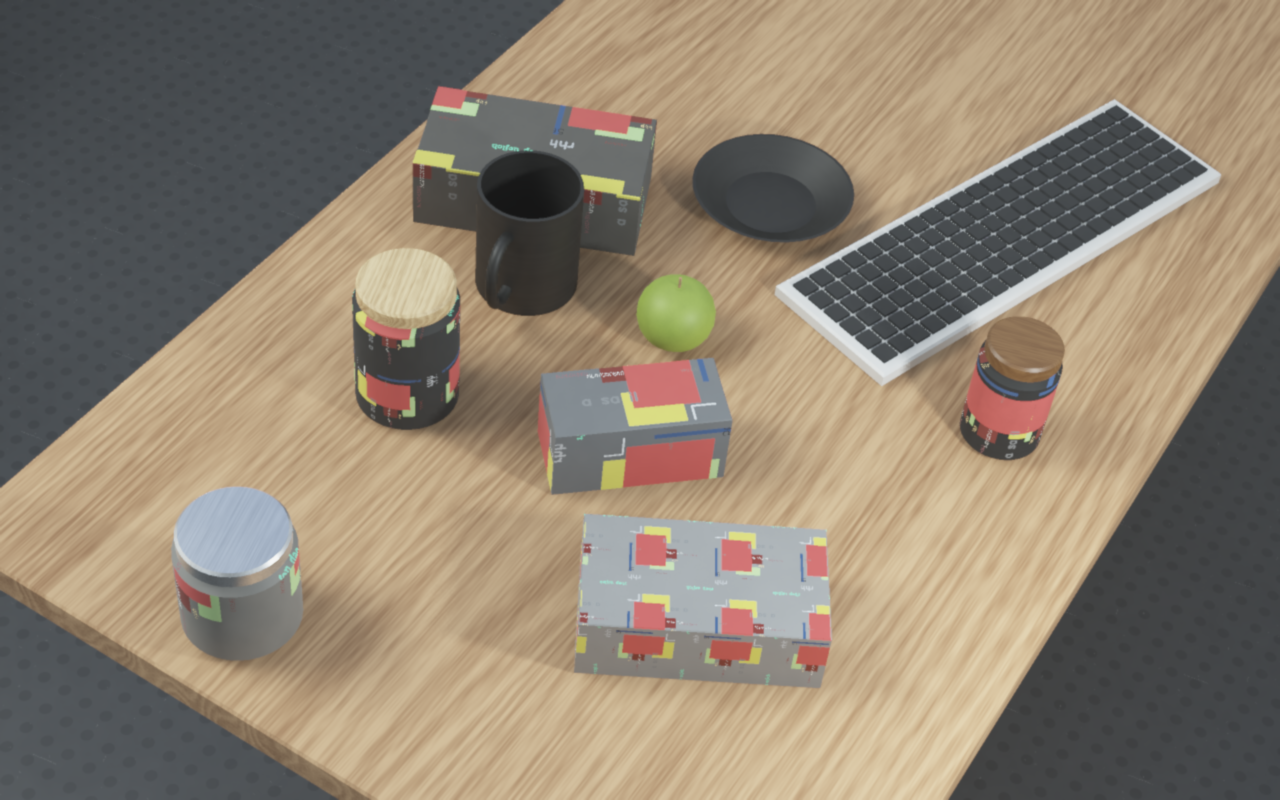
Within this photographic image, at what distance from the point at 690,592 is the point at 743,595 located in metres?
0.038

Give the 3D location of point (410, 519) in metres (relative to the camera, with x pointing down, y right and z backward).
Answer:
(0.090, -0.173, -1.560)

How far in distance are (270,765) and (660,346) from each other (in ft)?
2.424

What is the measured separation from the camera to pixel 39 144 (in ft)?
9.049

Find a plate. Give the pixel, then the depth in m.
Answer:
[773,188], 1.842 m

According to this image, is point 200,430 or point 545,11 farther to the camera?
point 545,11

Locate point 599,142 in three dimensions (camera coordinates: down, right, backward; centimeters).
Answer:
(-22.0, -3.5, -176.9)

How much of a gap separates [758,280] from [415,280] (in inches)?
13.53

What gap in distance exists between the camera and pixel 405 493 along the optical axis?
1.577 meters

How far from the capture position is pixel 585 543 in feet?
4.861

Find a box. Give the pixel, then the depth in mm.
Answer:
(633,425), 1551 mm

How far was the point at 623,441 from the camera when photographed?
155.6 centimetres

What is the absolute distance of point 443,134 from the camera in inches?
69.32

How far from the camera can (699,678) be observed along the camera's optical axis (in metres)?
1.477

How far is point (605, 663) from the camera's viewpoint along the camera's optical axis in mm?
1466

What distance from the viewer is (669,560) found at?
1.477m

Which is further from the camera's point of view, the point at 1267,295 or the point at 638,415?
the point at 1267,295

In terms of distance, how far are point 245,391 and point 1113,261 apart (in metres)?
0.757
